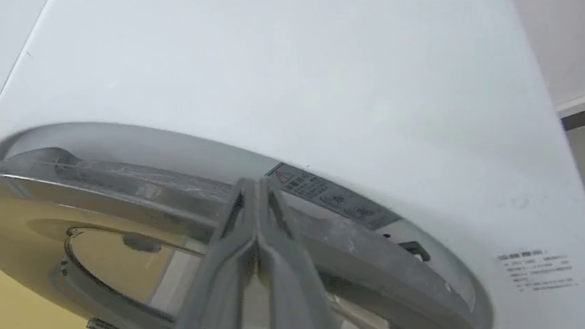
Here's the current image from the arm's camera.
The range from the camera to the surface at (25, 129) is 193 millimeters.
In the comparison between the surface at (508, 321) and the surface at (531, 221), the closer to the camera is the surface at (531, 221).
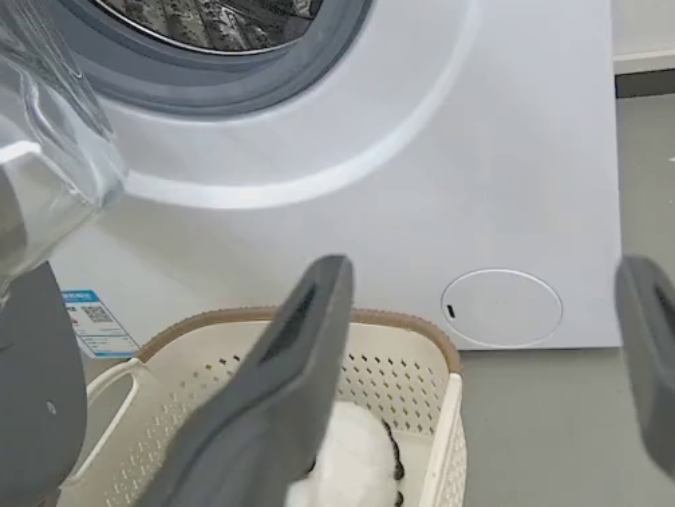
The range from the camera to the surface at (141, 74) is 565 millimeters.
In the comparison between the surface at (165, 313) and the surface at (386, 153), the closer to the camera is the surface at (386, 153).
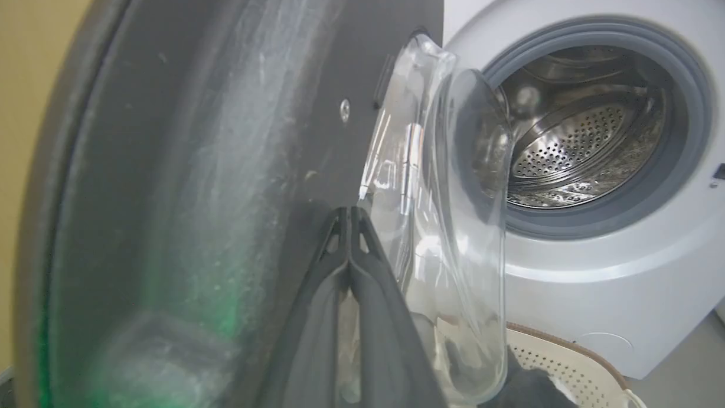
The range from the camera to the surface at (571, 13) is 350 millimeters.
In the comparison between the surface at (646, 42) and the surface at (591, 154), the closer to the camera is the surface at (646, 42).
